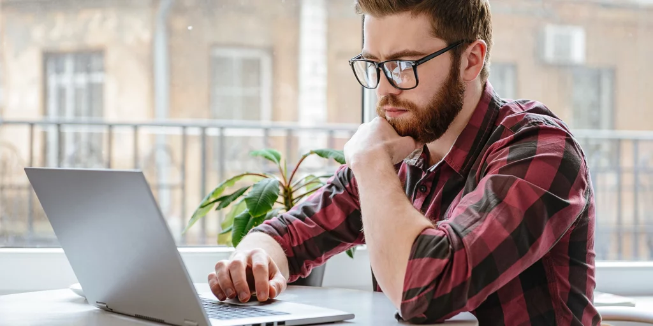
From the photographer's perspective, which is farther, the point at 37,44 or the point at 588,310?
the point at 37,44

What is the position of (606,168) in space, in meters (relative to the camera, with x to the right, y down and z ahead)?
(1.89, 0.04, 4.18)

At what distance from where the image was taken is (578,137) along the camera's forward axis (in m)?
3.80

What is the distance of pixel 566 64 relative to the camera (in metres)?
4.46

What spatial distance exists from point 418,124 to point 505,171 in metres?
0.26

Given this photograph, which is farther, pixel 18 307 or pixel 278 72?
pixel 278 72

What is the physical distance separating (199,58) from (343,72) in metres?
1.11

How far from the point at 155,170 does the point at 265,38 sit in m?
1.35

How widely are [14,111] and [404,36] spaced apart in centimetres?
387

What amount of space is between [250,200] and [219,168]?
268 cm

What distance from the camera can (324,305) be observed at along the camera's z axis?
1.06 metres

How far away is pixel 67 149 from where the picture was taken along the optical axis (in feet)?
13.5

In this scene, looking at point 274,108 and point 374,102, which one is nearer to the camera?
point 374,102

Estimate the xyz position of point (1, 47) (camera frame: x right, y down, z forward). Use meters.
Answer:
(-1.70, -0.61, 3.24)

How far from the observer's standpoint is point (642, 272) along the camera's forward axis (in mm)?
2250

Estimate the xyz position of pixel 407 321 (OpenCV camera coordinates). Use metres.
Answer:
(0.12, 0.24, 0.92)

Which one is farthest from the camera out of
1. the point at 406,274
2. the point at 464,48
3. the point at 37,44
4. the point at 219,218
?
the point at 37,44

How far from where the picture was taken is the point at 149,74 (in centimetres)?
478

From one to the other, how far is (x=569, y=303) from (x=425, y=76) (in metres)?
0.49

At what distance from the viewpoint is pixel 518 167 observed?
1.00 m

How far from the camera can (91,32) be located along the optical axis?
181 inches

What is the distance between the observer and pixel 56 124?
3.83 metres

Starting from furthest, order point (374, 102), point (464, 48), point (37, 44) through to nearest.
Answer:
point (37, 44), point (374, 102), point (464, 48)
